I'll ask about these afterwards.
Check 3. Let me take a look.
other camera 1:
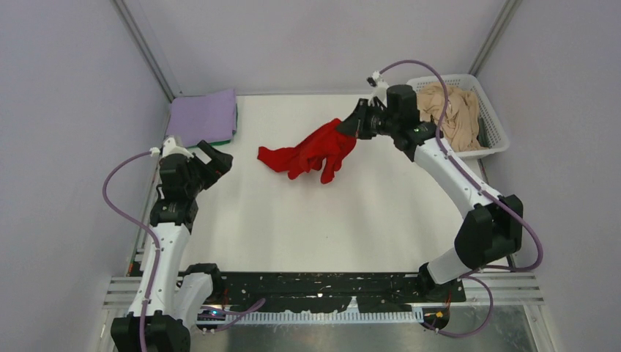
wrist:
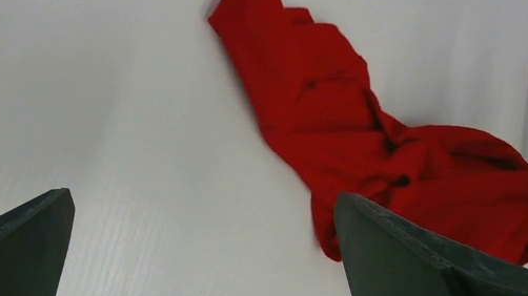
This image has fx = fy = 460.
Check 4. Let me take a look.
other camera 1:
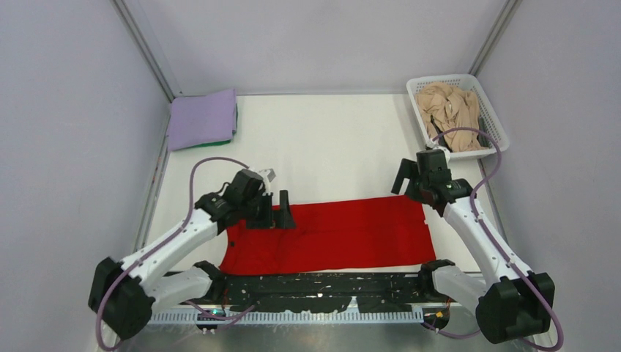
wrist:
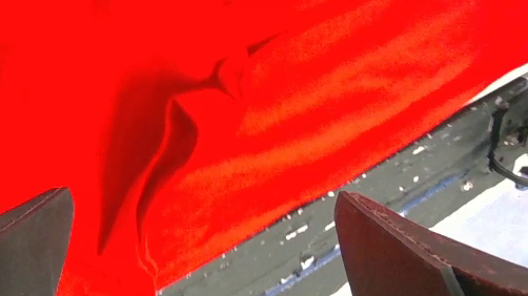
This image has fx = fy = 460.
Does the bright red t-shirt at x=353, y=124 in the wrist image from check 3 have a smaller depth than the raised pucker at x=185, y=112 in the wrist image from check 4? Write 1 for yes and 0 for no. 0
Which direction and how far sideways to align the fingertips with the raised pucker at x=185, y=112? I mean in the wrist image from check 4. left: 0.3 inches
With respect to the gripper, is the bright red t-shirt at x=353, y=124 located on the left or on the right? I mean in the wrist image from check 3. right
